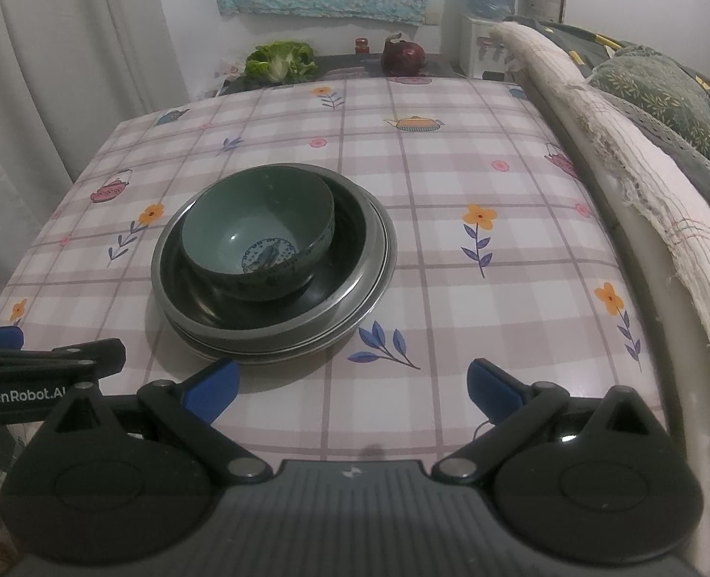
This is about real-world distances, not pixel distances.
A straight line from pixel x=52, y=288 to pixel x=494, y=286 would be forty-eight centimetres long.
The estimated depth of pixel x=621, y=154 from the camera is thirty-two centimetres.
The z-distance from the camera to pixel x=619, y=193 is thirty-two centimetres.
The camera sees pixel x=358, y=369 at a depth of twenty-five centimetres.
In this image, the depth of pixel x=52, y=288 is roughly thirty-two centimetres.
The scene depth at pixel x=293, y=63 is sixty-six centimetres.
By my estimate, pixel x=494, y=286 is twenty-eight centimetres from the camera.
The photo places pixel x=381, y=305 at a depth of twenty-eight centimetres.
